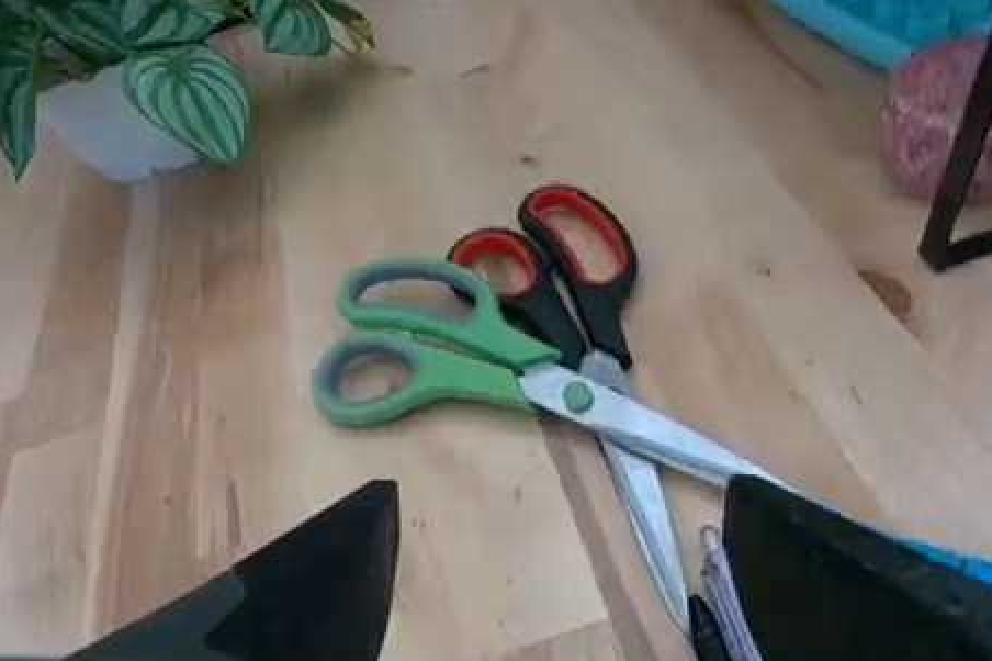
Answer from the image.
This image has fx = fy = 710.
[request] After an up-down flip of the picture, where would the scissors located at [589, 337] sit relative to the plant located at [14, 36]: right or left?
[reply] Right.
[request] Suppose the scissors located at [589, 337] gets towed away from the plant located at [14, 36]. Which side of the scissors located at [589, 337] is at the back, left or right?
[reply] Left.
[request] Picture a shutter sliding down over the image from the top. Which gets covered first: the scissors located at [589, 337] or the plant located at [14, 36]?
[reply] The plant.
